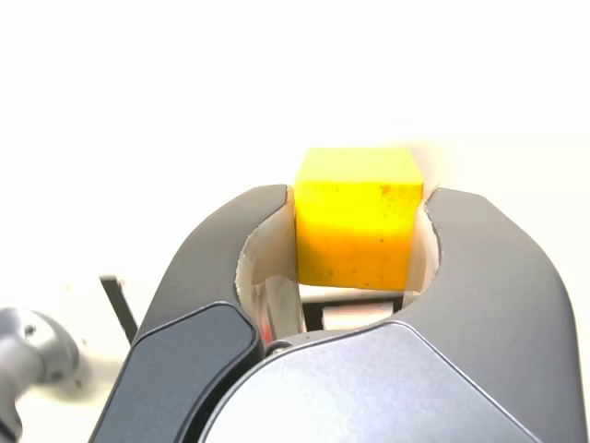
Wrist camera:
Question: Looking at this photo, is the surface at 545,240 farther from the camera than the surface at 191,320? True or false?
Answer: true

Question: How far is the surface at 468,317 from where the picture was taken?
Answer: around 6.3 centimeters

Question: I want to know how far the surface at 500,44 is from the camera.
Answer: around 22.3 centimeters

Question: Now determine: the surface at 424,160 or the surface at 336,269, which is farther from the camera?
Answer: the surface at 424,160

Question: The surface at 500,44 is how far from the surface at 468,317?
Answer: around 22.7 centimeters

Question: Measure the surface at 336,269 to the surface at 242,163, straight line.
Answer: around 18.2 centimeters

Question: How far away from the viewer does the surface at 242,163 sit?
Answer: around 27.8 centimeters

